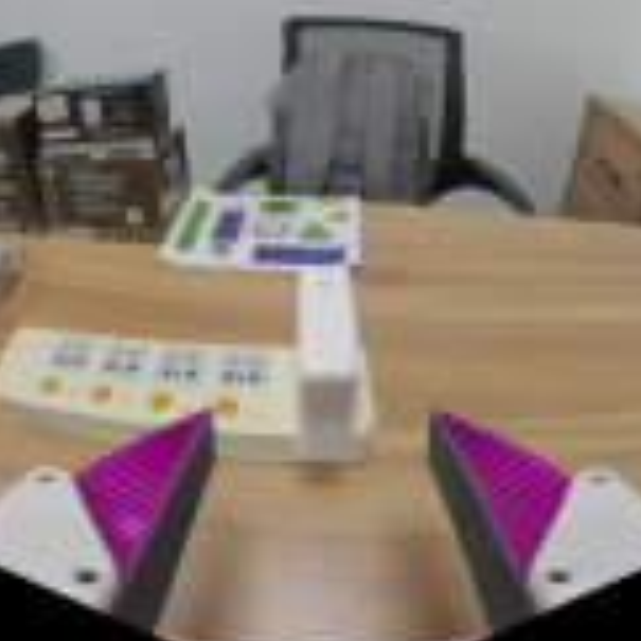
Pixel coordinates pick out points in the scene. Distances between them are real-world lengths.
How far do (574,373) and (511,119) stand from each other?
1445mm

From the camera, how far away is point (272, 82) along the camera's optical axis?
141.6 cm

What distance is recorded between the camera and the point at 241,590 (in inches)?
8.71

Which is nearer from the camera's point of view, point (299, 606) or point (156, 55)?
point (299, 606)

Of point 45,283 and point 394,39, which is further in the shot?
point 394,39

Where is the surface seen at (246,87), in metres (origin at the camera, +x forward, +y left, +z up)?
(1.430, 0.259, 0.788)

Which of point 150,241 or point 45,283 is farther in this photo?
point 150,241

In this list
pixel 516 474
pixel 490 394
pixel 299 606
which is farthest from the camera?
pixel 490 394

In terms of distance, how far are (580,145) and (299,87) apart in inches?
34.37

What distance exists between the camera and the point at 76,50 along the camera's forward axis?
131.4 centimetres

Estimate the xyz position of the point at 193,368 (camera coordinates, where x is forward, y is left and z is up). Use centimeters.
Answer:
(29.7, 8.3, -3.3)

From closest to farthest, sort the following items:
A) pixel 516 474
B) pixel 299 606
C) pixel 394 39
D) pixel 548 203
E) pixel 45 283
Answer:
pixel 516 474, pixel 299 606, pixel 45 283, pixel 394 39, pixel 548 203

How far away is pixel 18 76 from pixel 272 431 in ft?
5.88

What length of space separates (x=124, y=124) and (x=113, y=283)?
0.488 ft

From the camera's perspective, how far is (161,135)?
15.98 inches

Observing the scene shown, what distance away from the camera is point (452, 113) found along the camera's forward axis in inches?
36.23

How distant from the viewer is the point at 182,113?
4.932ft

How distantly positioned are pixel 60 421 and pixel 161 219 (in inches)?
9.31

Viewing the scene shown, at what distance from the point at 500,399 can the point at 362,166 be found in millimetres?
621

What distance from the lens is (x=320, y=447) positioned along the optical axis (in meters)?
0.24

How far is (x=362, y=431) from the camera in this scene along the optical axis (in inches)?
10.60

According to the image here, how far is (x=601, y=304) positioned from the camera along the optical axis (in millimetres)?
398

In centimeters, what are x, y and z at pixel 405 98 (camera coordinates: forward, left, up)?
(83.0, -17.0, 43.4)
